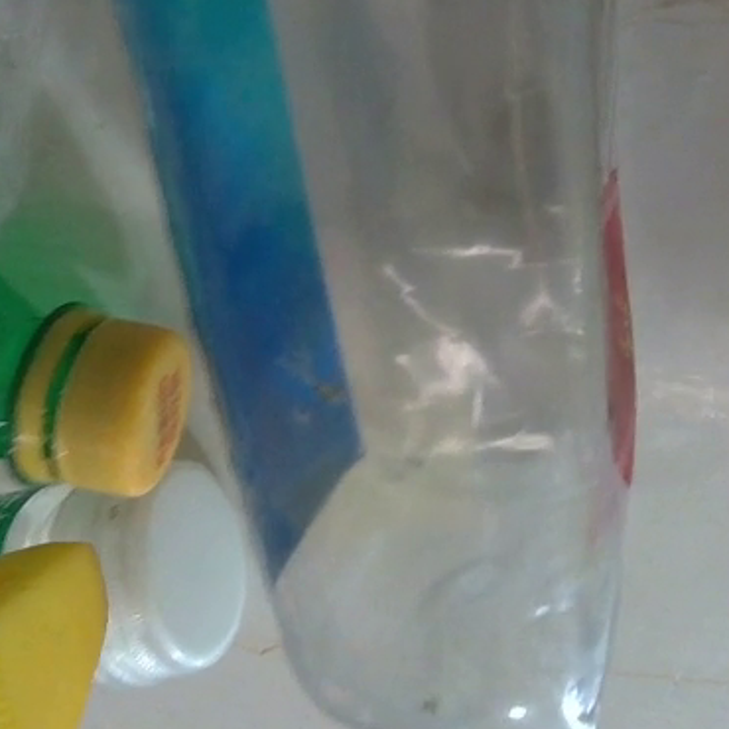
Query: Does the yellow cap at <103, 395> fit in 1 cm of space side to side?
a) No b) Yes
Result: a
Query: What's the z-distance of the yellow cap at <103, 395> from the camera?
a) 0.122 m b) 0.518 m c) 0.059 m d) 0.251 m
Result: a
